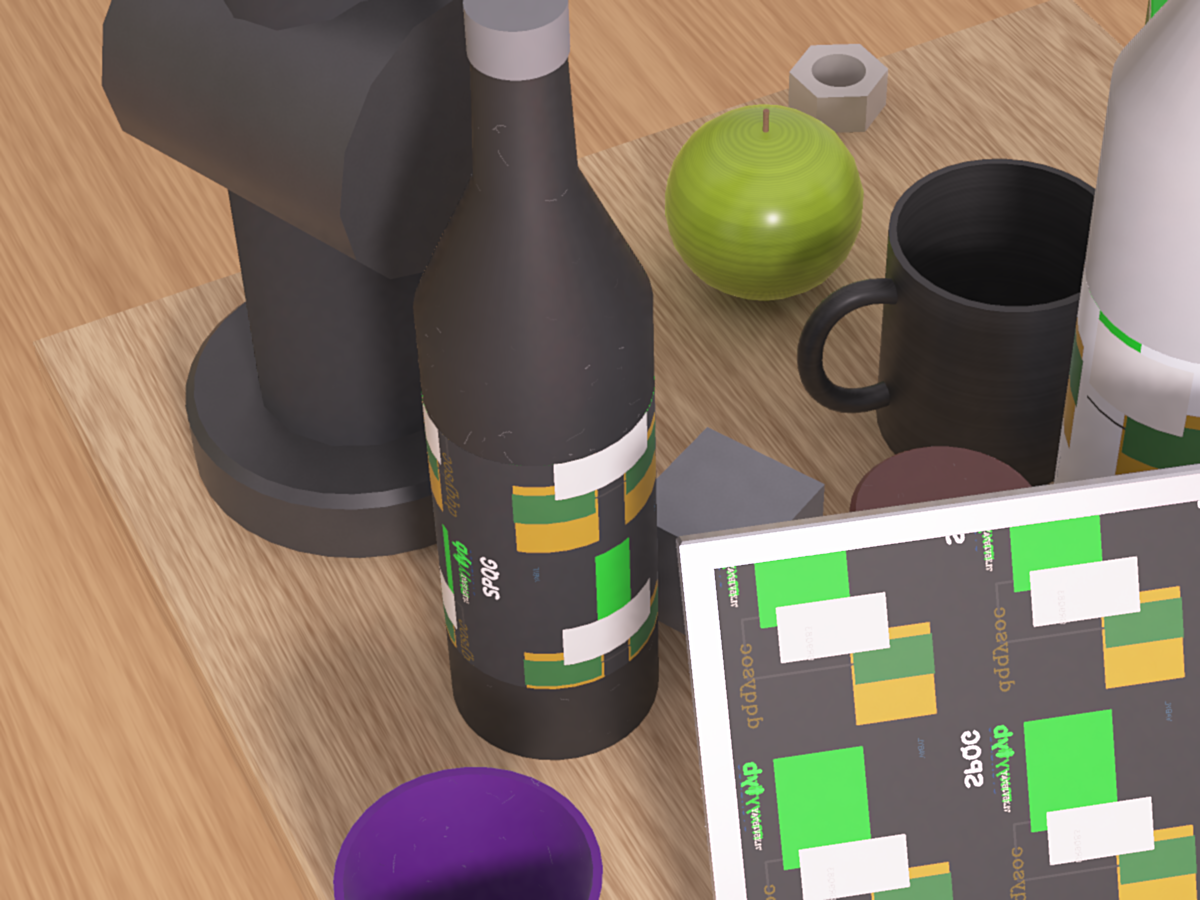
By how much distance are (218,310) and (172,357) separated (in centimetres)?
3.3

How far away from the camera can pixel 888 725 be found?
2.586 feet

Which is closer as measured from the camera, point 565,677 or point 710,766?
point 710,766

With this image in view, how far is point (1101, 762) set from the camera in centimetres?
80.0

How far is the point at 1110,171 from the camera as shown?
32.83 inches

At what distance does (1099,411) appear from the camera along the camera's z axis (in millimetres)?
891

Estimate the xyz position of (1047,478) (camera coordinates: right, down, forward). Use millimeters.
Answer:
(174, 11, 1023)

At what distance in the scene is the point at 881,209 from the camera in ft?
3.756

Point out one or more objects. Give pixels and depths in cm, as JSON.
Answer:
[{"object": "nut", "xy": [839, 86], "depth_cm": 120.3}, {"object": "mug", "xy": [962, 344], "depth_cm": 97.2}]

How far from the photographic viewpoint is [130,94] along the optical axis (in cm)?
91.6

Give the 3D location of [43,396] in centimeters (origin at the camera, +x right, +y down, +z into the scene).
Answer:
(-43.2, -4.2, 204.3)

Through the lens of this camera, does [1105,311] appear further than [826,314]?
No

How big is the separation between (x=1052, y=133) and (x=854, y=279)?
0.442 feet

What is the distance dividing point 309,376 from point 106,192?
50.73 inches

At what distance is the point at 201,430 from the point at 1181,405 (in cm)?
37.5

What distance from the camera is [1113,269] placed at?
0.850 metres

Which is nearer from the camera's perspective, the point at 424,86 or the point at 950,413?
the point at 424,86

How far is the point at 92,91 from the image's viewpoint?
2.315m
